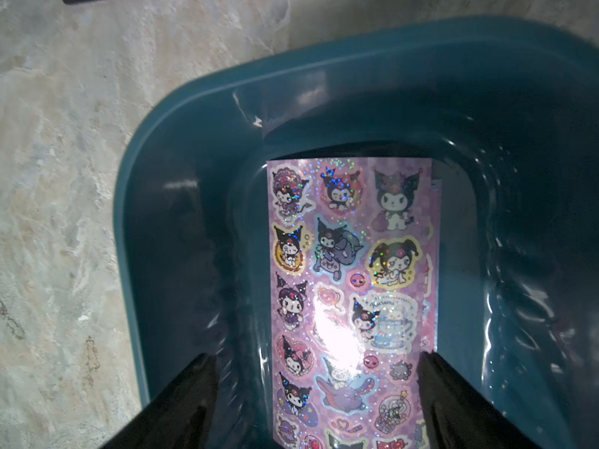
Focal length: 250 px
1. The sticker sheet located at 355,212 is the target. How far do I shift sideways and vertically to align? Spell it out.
Two centimetres right, four centimetres up
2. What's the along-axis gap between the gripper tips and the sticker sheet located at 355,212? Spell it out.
Five centimetres
